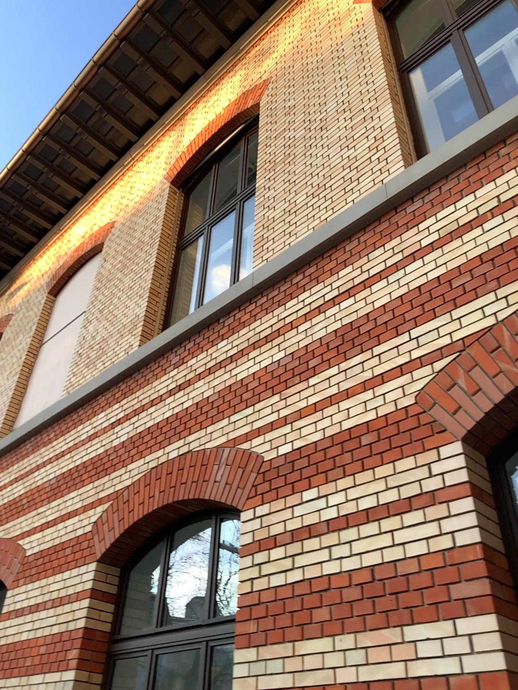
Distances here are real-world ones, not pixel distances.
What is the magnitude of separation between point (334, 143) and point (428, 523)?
3362mm

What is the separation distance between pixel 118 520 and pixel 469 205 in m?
3.52

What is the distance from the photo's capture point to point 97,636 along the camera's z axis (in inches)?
175

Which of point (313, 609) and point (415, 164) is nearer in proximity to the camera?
point (313, 609)

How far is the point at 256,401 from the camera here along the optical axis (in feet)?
13.3

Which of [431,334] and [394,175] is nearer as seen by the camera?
[431,334]

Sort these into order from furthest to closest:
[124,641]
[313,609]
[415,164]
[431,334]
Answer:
1. [124,641]
2. [415,164]
3. [431,334]
4. [313,609]

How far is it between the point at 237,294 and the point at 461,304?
2131mm

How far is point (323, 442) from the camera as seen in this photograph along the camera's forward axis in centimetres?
343

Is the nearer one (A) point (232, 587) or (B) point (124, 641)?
(A) point (232, 587)

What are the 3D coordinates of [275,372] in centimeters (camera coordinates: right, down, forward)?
(12, 24, 407)

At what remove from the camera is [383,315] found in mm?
3576

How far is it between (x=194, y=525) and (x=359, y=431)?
1.73 m

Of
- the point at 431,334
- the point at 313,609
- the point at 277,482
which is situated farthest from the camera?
the point at 277,482

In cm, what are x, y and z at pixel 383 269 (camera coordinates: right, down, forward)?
(82, -45, 377)

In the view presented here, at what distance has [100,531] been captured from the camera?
478cm

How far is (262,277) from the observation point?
4676 mm

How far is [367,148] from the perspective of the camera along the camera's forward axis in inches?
181

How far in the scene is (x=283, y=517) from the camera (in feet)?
11.0

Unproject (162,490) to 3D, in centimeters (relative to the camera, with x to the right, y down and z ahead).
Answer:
(-74, 118, 442)

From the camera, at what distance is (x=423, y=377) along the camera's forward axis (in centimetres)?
314

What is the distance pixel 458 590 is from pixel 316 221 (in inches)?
117

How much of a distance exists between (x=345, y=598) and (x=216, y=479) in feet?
4.64
